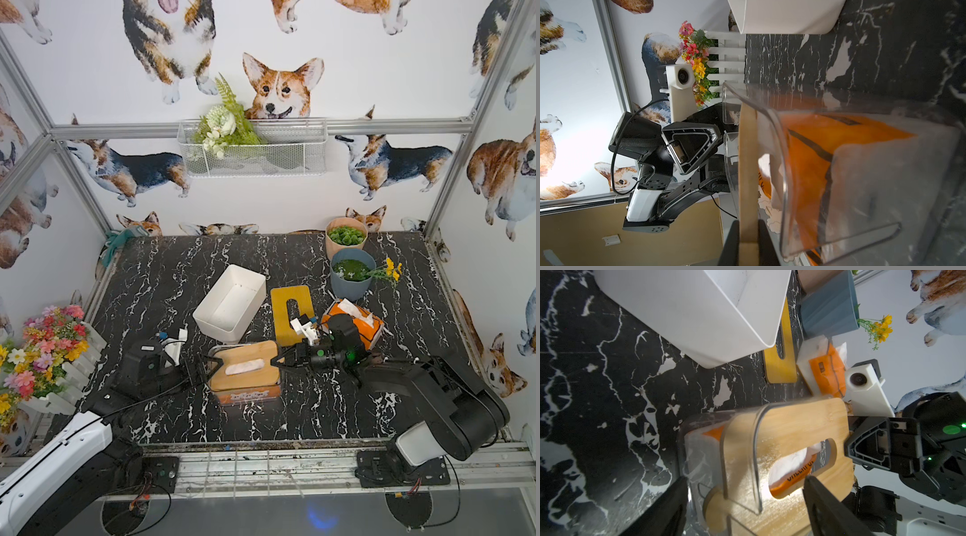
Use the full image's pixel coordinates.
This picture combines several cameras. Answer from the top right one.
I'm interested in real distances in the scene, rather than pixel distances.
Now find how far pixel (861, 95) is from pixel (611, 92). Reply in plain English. The segment joining pixel (611, 92) and pixel (861, 95) has a length of 74.8 cm.
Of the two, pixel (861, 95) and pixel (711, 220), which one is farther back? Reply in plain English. Comparing how far pixel (861, 95) and pixel (711, 220) are from the camera, the farther is pixel (711, 220).
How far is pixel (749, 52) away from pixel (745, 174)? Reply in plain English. Pixel (745, 174) lies at a distance from pixel (749, 52) of about 48.1 cm.
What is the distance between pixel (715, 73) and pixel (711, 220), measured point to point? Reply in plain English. A string stretched from pixel (715, 73) to pixel (711, 220) would measure 90.5 cm.
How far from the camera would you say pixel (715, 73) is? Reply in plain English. Pixel (715, 73) has a depth from the camera of 53.9 cm.
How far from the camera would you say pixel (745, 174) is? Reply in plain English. Looking through the camera, pixel (745, 174) is about 7.5 cm away.
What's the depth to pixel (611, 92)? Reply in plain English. Pixel (611, 92) lies at roughly 58.7 cm from the camera.
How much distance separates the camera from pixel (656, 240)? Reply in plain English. Seen from the camera, pixel (656, 240) lies at a depth of 105.0 cm.
